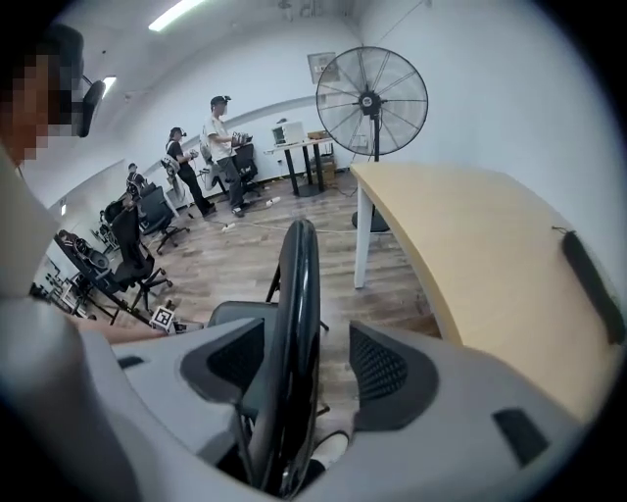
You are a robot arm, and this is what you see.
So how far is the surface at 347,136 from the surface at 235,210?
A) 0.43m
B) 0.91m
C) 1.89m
C) 1.89m
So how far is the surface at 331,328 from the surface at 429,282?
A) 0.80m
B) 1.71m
A) 0.80m
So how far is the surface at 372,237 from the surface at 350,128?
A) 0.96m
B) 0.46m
A) 0.96m
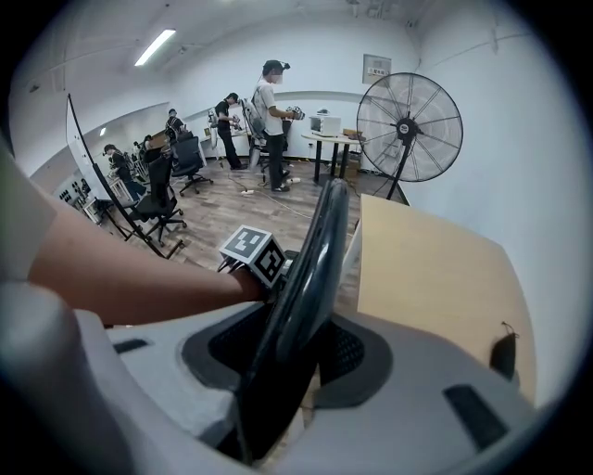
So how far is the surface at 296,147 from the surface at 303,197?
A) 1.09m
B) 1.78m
B) 1.78m
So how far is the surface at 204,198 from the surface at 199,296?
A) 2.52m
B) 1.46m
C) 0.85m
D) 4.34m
A) 2.52m
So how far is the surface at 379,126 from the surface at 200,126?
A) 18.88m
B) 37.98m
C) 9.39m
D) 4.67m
D) 4.67m
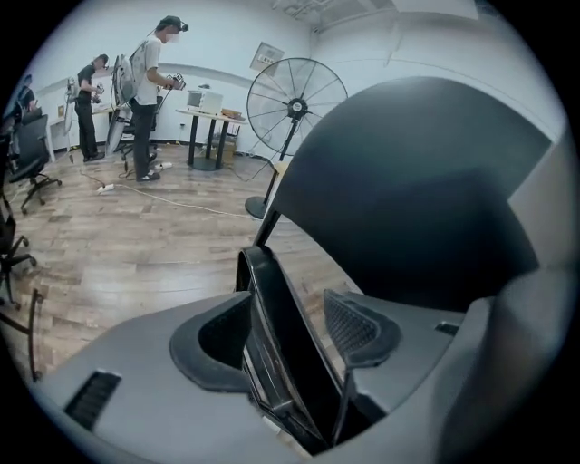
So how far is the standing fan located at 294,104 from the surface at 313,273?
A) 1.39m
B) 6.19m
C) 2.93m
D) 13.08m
A) 1.39m
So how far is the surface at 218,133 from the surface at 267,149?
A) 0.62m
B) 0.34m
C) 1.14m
C) 1.14m
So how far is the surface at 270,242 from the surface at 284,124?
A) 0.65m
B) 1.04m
B) 1.04m
